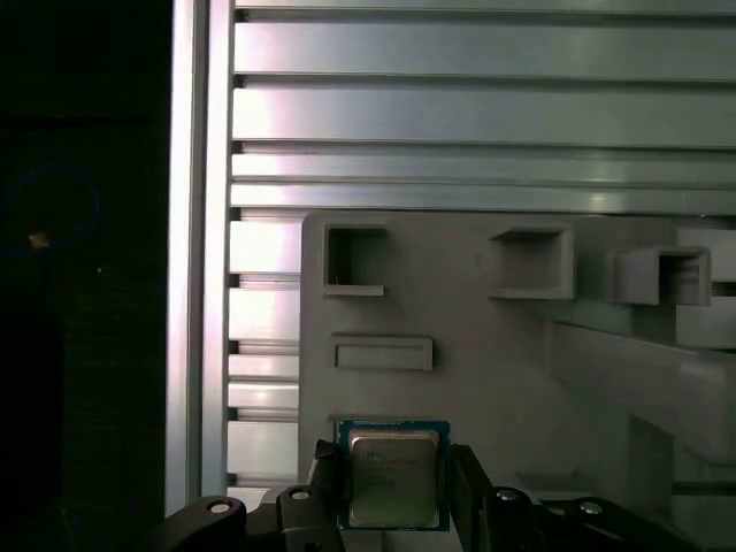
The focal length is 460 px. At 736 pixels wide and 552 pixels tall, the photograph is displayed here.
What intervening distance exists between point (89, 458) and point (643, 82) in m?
1.337

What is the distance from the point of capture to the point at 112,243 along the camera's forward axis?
1.130 m

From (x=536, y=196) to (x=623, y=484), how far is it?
0.176m

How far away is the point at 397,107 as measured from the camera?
0.888 feet

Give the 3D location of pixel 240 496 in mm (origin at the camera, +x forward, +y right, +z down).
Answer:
(269, -76, 128)

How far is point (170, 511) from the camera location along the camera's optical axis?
27.1 centimetres

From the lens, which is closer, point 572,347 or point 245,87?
point 572,347

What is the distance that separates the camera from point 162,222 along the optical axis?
1.127m

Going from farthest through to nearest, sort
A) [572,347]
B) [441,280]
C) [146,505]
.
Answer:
[146,505]
[441,280]
[572,347]

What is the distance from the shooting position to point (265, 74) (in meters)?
0.271

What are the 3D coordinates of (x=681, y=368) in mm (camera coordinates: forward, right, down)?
(138, 96, 27)

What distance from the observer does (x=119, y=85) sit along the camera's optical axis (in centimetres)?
113.0

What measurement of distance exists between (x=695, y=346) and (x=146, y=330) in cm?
114.0

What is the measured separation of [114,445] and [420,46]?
121.2cm

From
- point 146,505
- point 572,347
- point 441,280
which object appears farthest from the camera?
point 146,505

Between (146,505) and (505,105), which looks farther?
(146,505)

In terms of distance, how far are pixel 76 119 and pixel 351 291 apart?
1.228 meters

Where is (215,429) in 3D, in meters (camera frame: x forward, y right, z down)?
(0.272, -0.092, 0.089)

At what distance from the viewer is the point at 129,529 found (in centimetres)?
112.2

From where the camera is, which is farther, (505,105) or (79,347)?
(79,347)

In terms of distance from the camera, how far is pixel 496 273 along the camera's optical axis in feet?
0.861

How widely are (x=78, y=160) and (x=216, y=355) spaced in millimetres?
1128

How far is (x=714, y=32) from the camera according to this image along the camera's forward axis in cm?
26.8
